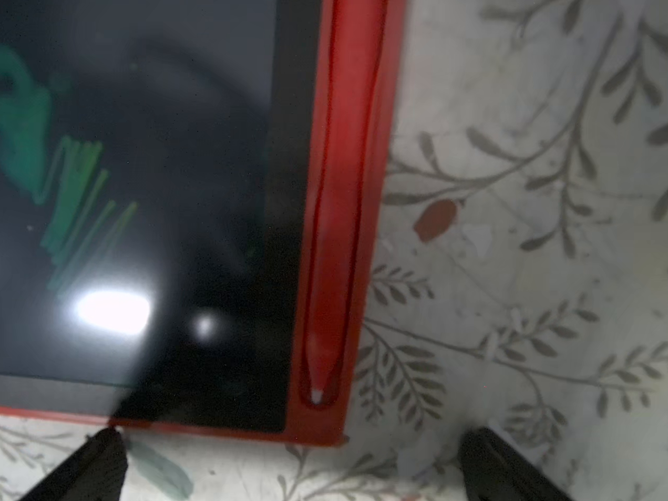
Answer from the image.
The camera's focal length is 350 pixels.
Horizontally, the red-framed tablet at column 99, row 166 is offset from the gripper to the left.
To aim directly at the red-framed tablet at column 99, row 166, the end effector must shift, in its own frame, up.
